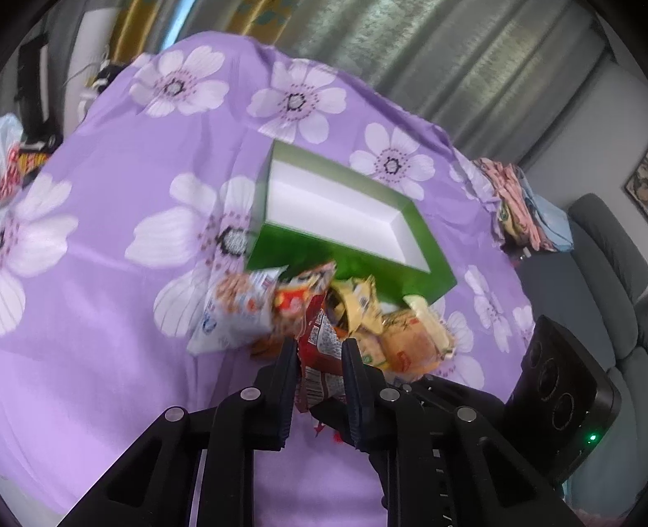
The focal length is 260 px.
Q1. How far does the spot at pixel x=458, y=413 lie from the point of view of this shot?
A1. 2.4 in

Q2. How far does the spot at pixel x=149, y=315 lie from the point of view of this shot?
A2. 6.7 in

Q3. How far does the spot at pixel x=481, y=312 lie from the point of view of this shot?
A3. 18.4 in

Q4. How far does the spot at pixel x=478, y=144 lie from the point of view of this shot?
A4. 42.5 in

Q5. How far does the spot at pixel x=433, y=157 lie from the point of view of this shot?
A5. 24.9 in

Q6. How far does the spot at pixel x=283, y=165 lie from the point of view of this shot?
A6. 14.5 in

